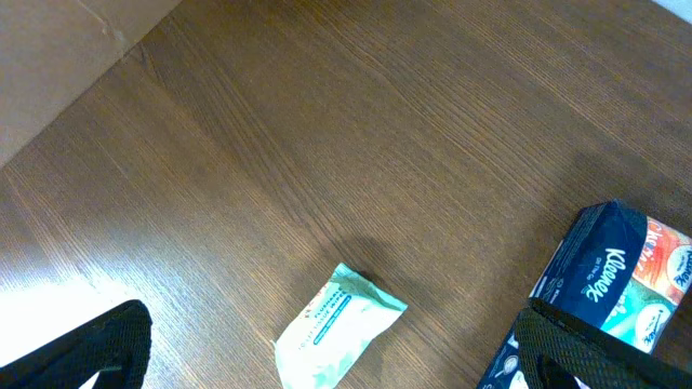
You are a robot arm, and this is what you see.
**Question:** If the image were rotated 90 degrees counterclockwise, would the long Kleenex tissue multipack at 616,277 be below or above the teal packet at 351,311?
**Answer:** above

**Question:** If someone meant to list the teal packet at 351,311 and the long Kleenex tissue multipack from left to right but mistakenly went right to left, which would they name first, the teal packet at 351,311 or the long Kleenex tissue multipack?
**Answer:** the long Kleenex tissue multipack

